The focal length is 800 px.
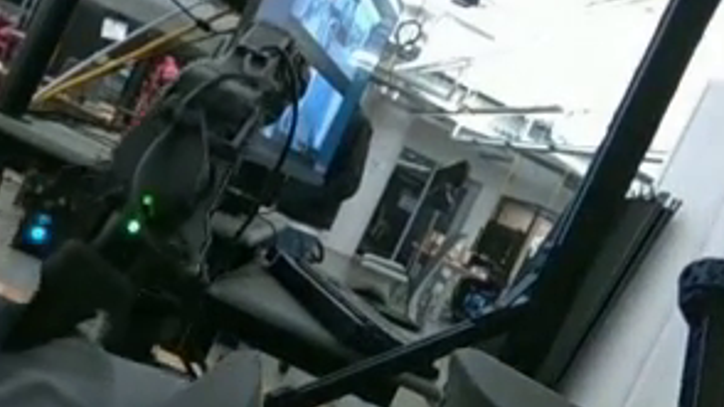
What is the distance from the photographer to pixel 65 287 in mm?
560

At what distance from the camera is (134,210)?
561mm

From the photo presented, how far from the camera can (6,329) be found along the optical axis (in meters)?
0.555

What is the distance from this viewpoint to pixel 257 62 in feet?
2.067

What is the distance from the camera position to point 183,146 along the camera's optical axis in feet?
1.926

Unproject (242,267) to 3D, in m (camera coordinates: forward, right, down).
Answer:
(1.134, -0.174, 0.092)

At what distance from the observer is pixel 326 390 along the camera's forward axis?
76.3 centimetres

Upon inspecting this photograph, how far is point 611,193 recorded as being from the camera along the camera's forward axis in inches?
28.99

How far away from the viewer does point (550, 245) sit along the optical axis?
0.770 m

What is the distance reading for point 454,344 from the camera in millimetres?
786
